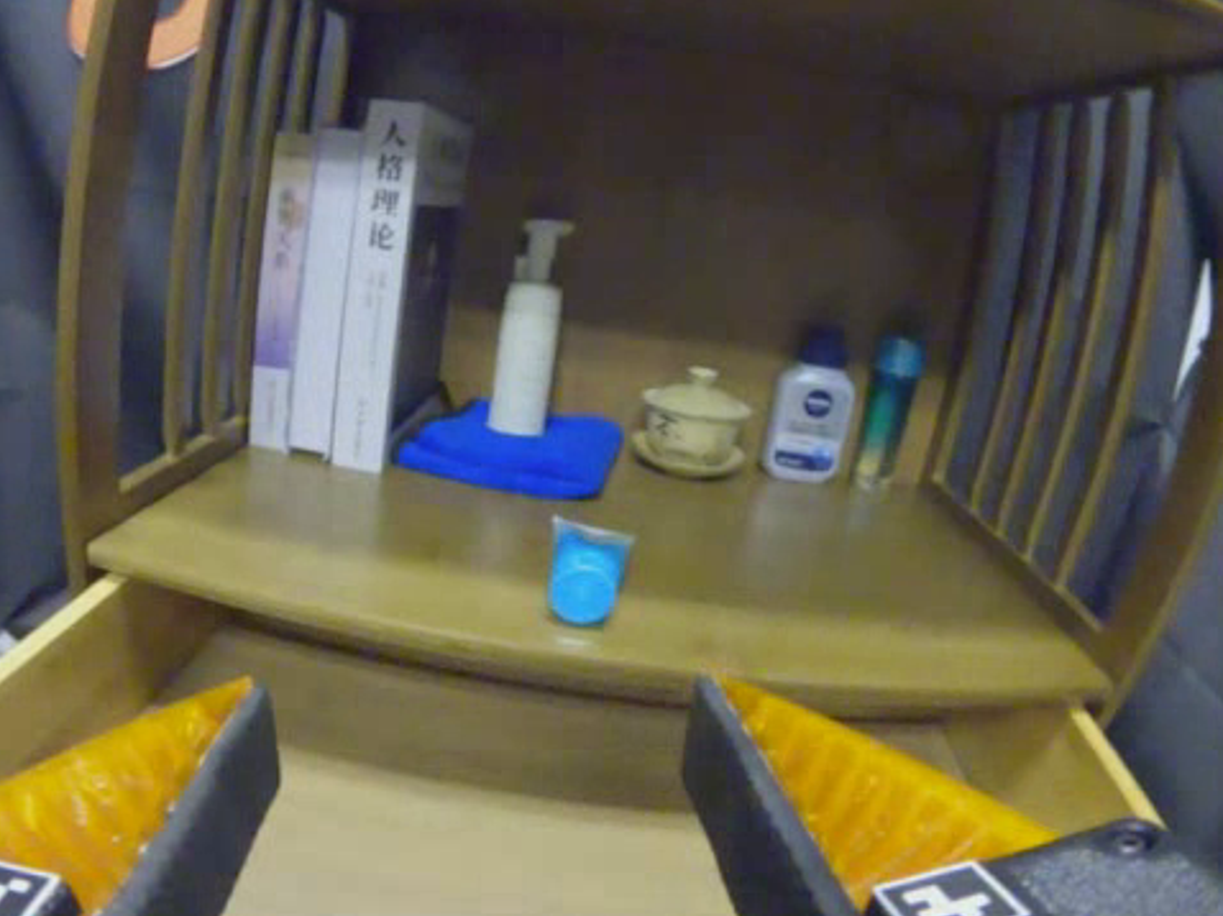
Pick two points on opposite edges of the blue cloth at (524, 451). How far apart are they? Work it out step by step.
Real size ~ 13.9 cm
Edges: (415, 437), (613, 463)
Size in pixels = sqrt((613 - 415)**2 + (463 - 437)**2) = 200 px
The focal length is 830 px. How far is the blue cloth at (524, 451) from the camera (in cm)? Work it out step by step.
Distance from the camera = focal length * real size / size in pixels = 830 * 13.9 / 200 = 57.7 cm
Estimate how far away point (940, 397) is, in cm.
63.1
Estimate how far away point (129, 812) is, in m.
0.09
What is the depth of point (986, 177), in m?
0.58
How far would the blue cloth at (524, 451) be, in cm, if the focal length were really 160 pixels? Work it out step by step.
Distance from the camera = focal length * real size / size in pixels = 160 * 13.9 / 200 = 11.1 cm
